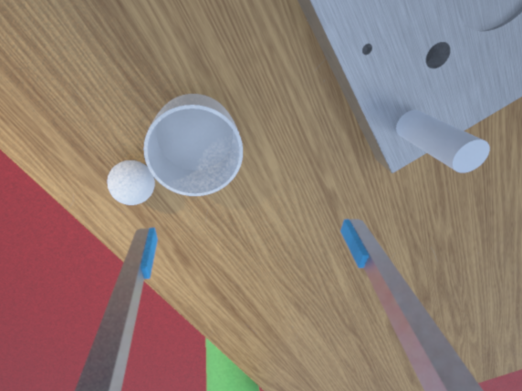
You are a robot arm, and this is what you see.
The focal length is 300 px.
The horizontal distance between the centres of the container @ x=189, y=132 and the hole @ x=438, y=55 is 17.6 cm.
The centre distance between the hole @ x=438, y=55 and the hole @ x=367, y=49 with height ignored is 5.1 cm.
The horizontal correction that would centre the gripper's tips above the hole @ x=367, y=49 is 10.2 cm.
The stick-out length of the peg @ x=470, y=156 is 6.0 cm.
